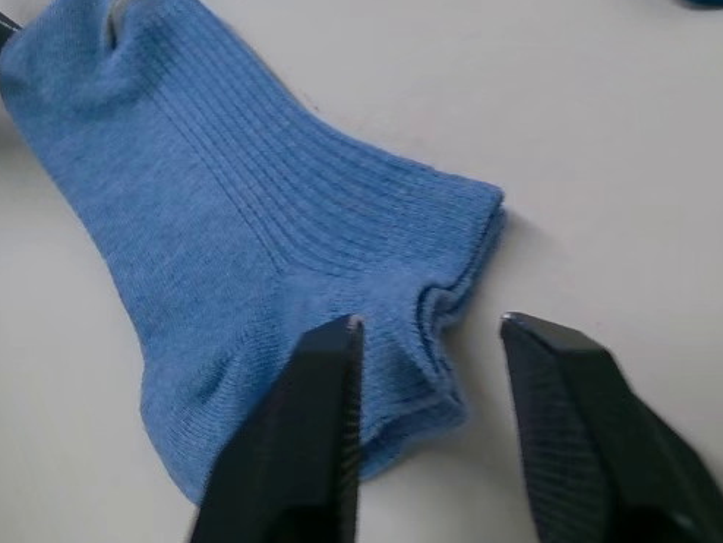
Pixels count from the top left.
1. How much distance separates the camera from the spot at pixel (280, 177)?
17.0 centimeters.
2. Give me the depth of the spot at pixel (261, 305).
15.0 centimeters.
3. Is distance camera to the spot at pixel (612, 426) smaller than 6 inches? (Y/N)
Y.
